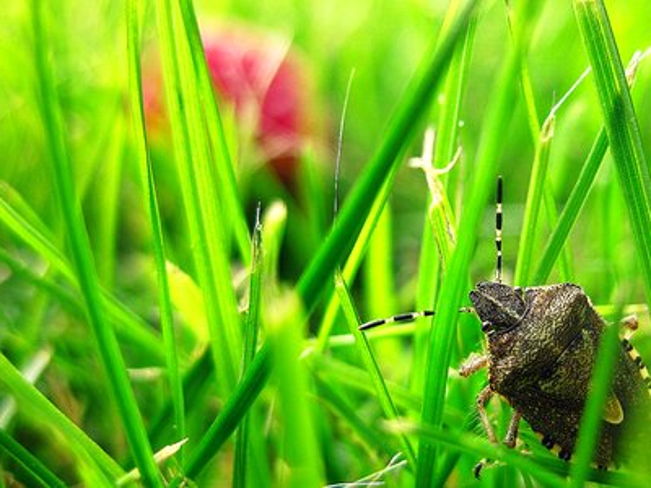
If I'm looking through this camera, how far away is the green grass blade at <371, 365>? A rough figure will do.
7cm
